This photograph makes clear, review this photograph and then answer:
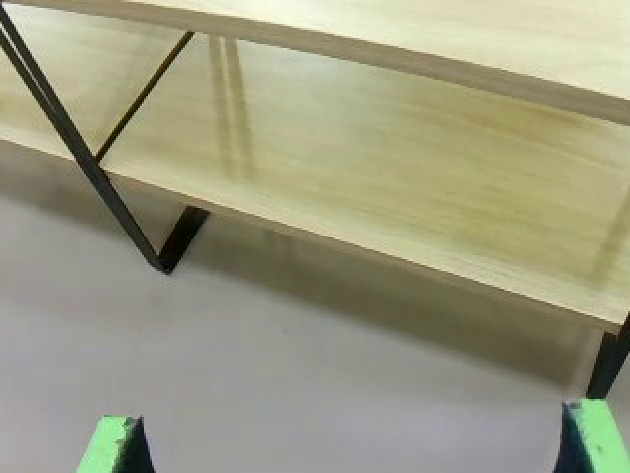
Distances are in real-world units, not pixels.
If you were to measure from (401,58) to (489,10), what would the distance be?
45 millimetres

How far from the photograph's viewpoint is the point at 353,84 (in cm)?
53.9

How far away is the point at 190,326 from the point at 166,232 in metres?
0.110

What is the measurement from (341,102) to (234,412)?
0.267 meters

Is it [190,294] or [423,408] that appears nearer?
[423,408]

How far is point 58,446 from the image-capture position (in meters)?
0.595

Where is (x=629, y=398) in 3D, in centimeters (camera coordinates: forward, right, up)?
(53.0, 25.0, -13.0)

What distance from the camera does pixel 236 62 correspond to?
0.578 metres

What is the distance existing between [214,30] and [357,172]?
0.184m

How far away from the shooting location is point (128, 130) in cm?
55.4

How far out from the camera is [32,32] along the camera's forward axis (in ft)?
2.164

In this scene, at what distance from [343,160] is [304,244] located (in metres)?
0.176

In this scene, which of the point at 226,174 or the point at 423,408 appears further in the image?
the point at 423,408

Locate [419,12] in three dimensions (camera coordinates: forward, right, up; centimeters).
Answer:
(30.4, 4.6, 9.8)

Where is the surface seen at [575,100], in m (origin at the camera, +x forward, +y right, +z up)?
(0.275, 0.105, 0.055)

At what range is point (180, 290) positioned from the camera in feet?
2.164

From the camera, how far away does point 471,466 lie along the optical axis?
0.528m

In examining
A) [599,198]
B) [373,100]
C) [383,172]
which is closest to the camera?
[599,198]

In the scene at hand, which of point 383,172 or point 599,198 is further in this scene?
point 383,172

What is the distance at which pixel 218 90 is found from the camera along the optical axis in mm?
562

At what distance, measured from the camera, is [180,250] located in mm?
681

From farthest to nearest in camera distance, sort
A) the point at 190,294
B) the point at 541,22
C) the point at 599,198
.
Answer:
the point at 190,294 > the point at 599,198 > the point at 541,22

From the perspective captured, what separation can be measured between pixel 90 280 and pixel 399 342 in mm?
307
